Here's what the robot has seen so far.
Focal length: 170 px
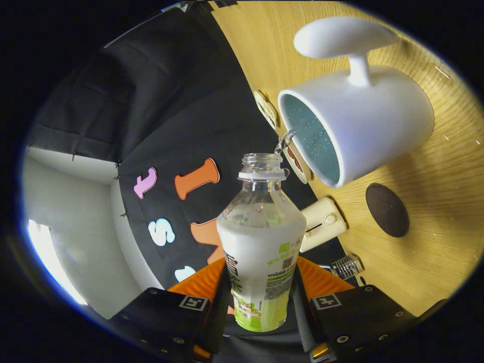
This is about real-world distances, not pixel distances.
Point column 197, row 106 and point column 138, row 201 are 89.6 cm apart.
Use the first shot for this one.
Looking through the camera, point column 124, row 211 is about 119.3 cm away.
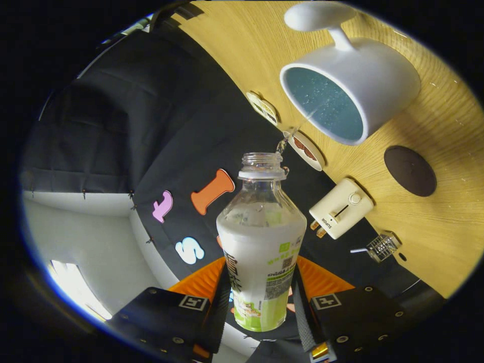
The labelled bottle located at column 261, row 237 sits 8.3 cm from the camera.
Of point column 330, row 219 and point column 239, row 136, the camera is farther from point column 239, row 136.
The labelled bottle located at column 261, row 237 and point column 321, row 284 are 6.0 cm apart.
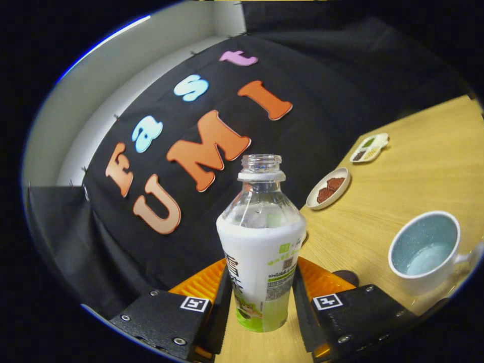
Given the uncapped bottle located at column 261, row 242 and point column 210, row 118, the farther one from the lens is point column 210, row 118.
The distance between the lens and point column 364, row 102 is 67.4 cm.
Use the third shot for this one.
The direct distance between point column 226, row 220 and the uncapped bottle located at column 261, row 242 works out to 2.6 cm.
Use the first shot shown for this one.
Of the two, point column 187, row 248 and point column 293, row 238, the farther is point column 187, row 248.
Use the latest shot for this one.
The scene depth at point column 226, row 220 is 9.6 cm.
